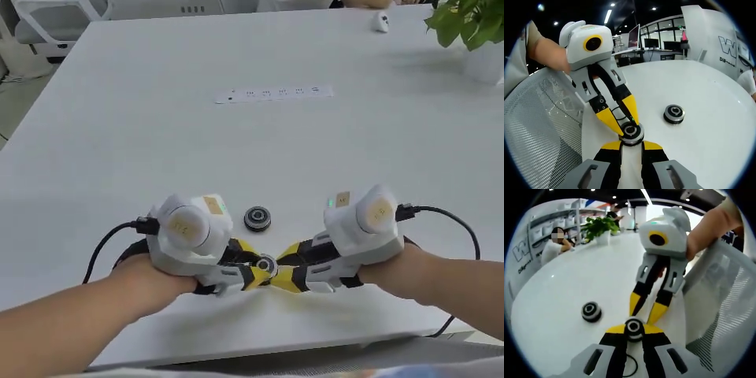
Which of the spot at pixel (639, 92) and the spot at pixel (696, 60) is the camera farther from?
the spot at pixel (696, 60)
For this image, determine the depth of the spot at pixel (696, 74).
about 13.8 in
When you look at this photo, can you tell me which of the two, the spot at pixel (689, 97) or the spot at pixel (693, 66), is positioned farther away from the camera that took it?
the spot at pixel (693, 66)
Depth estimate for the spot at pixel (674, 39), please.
about 95.5 in
